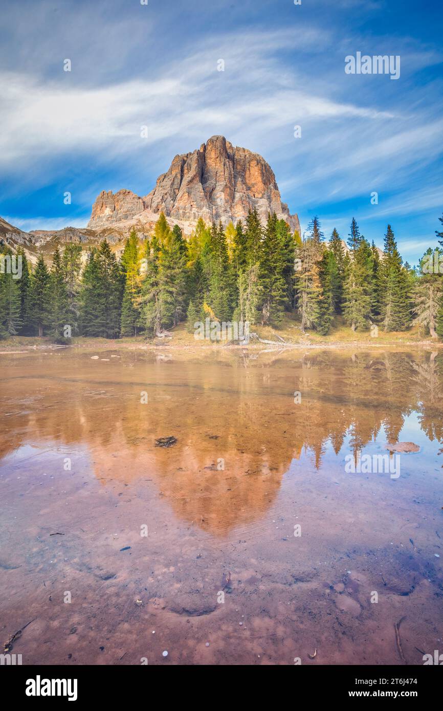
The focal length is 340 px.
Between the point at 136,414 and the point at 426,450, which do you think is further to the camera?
the point at 136,414

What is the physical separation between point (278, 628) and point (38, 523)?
159 inches

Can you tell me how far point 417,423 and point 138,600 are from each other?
1051cm

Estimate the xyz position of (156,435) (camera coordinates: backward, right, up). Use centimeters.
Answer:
(-981, -191, -233)

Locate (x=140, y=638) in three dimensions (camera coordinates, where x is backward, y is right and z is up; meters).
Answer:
(-3.37, -0.81, -2.84)

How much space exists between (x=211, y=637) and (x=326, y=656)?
1.12 meters

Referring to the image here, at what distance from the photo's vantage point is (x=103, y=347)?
50.4 metres

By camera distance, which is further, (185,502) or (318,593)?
(185,502)

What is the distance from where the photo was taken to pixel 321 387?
17516mm

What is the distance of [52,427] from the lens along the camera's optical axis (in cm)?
1066

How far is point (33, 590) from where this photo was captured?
4.00 m

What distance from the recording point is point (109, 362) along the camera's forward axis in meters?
30.2

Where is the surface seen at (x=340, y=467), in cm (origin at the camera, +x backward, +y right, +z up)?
(-764, 272, -256)

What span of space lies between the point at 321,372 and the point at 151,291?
35.4m

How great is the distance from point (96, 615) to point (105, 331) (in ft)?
193

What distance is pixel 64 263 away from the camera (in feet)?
191

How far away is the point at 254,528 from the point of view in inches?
207

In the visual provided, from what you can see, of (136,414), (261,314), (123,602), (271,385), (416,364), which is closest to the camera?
(123,602)

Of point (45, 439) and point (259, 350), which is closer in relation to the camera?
point (45, 439)

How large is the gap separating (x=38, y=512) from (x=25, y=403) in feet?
31.8

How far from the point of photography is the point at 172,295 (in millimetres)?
55562

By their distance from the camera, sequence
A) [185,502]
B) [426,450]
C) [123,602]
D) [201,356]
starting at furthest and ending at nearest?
[201,356] > [426,450] > [185,502] > [123,602]

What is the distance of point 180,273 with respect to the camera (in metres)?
55.0
